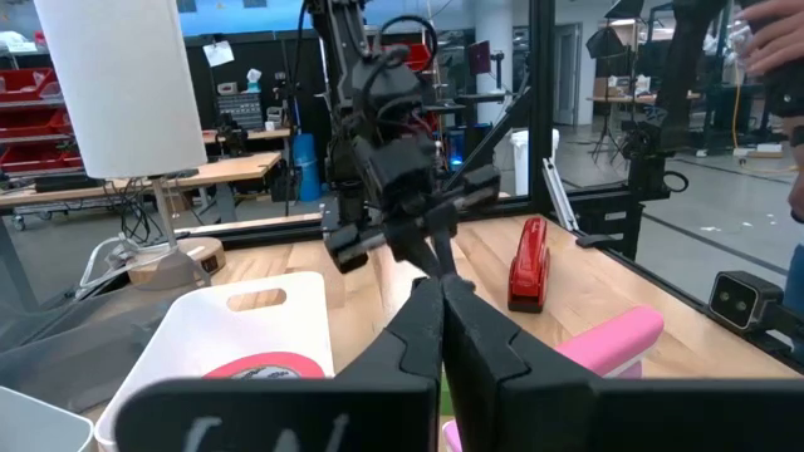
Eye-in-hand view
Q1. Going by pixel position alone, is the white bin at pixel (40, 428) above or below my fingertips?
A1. The white bin at pixel (40, 428) appears below the fingertips in the picture.

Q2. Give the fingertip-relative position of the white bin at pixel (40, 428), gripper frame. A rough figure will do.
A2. Looks like 25 centimeters to the left, 16 centimeters down and 11 centimeters forward.

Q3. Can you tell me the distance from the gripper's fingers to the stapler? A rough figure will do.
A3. 40 centimeters, roughly.

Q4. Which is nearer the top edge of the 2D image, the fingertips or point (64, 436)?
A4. The fingertips are closer to the top edge than point (64, 436).

